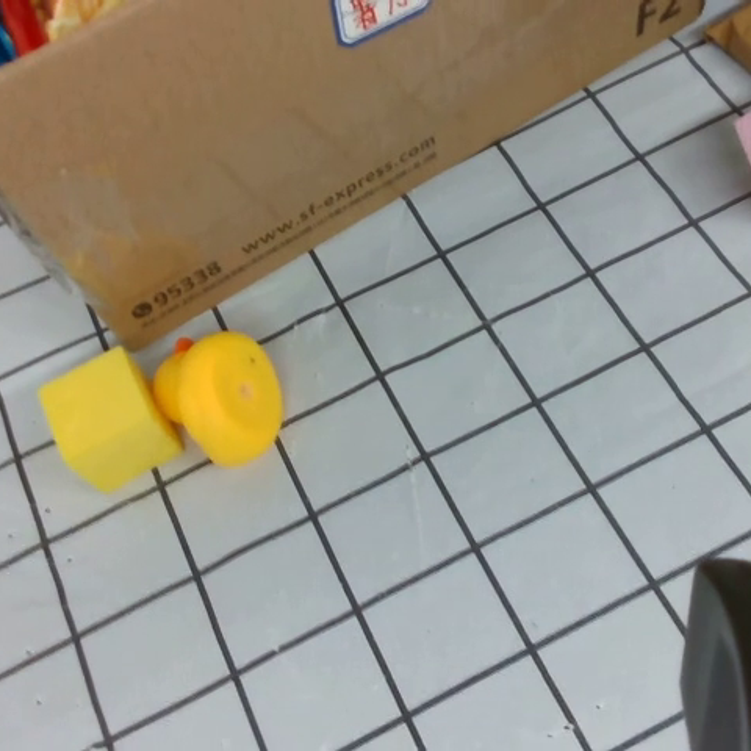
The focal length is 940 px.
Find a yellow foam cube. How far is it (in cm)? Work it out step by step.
Location: (110, 429)
Opposite edges: (77, 368), (137, 476)
Size in the image = √((137 - 77)² + (476 - 368)²) = 124 px
Real size ≈ 4.8 cm
Depth = focal length × real size / size in the image = 940 × 4.8 / 124 = 36.4 cm
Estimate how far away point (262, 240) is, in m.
0.38
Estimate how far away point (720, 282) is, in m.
0.38
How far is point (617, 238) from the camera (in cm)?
39.4
